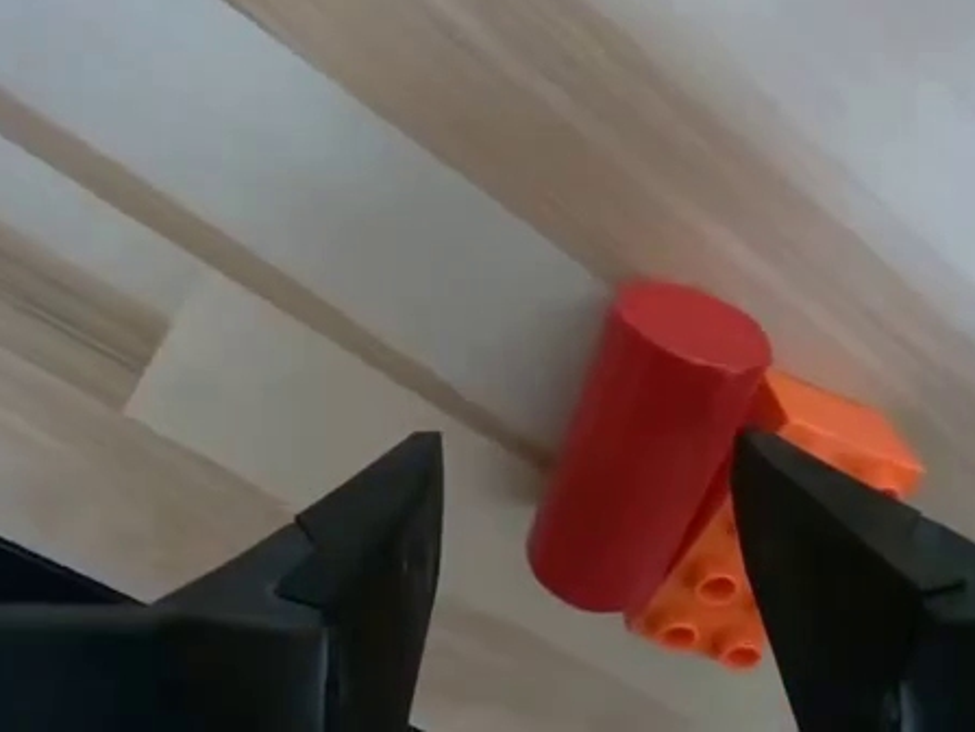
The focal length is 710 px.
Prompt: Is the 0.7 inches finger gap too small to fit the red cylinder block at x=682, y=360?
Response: Yes.

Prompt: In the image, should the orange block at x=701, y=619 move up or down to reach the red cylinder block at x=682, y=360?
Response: Up.

